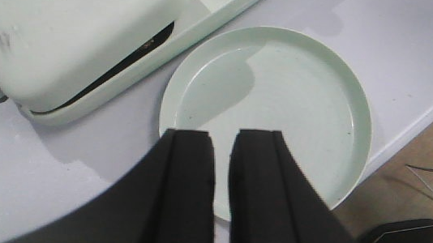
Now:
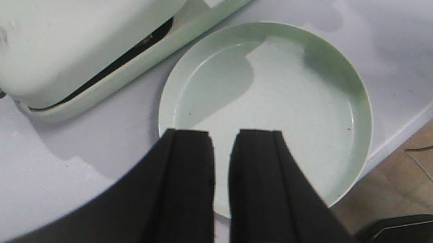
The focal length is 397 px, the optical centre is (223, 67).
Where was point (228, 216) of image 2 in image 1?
[228, 219]
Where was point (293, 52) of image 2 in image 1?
[293, 56]
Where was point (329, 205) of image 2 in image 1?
[330, 208]
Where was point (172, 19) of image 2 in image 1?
[173, 23]
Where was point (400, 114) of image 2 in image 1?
[399, 119]
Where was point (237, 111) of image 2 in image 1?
[237, 115]
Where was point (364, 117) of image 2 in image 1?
[364, 122]
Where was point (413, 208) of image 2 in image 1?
[414, 213]
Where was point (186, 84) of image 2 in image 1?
[186, 88]
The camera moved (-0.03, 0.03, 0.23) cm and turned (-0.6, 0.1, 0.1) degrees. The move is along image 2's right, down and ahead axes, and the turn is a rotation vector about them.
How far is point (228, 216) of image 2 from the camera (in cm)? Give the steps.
Match in image 1: (228, 219)
Lens distortion: small
With the camera's turn undone = (228, 219) rotated by (0.6, -0.1, -0.1) degrees = (228, 214)
Shift in y = 214 - 216 = -2 px, too small to triangulate
Estimated depth ~ 32.3 cm
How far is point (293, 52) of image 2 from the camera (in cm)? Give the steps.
Match in image 1: (293, 56)
Lens distortion: small
With the camera's turn undone = (293, 56) rotated by (0.6, -0.1, -0.1) degrees = (292, 52)
Shift in x = 292 - 293 = -1 px, too small to triangulate
Estimated depth ~ 38.7 cm
